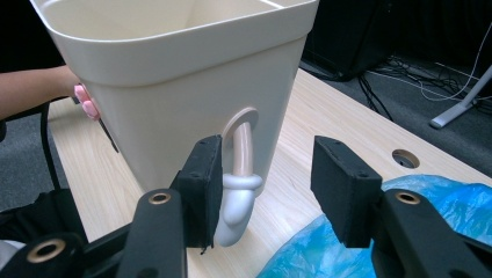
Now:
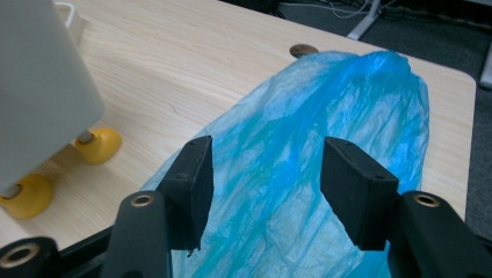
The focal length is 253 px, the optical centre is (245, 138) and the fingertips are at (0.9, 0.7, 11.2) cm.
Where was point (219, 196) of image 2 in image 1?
[327, 275]
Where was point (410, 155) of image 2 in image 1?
out of view
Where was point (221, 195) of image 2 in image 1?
[329, 275]
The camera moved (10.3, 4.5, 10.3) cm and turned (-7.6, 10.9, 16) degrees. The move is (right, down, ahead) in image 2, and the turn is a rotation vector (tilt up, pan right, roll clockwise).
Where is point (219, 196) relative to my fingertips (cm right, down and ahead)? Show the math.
Same point in image 1: (327, 275)
Lens distortion: small
Corrected for the turn = (327, 275) rotated by (7.6, -10.9, -16) degrees = (300, 211)
Disparity in x = 300 - 219 = 81 px
Pixels from centre = 300 - 245 = 55 px
Depth = (focal length * move right - pixels from centre * move ahead) / disparity = (253 * 10.3 - 55 * 10.3) / 81 = (2605.9 - 566.5) / 81 = 2039.4 / 81 = 25.2 cm
Right of the camera = (x - centre x) * depth / focal length = (219 - 245) * 25.2 / 253 = -2.6 cm
Down from the camera = (y - centre y) * depth / focal length = (196 - 138) * 25.2 / 253 = 5.8 cm
From the fingertips = (right, down, depth) - fingertips = (-2.6, 5.8, 25.2) - (0.9, 0.7, 11.2) = (-3.5, 5.1, 14.0) cm
Between the fingers? no
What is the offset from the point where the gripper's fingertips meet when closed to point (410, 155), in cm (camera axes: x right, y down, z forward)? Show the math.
Same point in image 1: out of view, so can't triangulate
Estimated depth ≈ 27.2 cm
Right of the camera ≈ 17.9 cm
Down from the camera ≈ 1.9 cm
From the fingertips = (right, down, depth) - fingertips = (17.9, 1.9, 27.2) - (0.9, 0.7, 11.2) = (17.0, 1.2, 16.0) cm
Between the fingers? no
